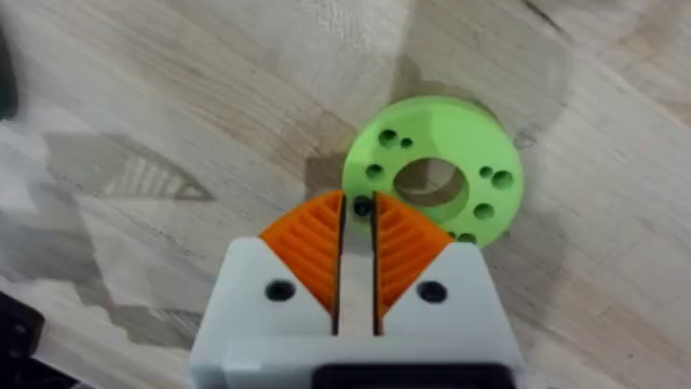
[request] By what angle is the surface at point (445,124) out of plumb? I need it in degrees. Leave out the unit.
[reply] 89
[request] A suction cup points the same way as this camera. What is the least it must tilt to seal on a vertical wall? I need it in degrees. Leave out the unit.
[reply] 60
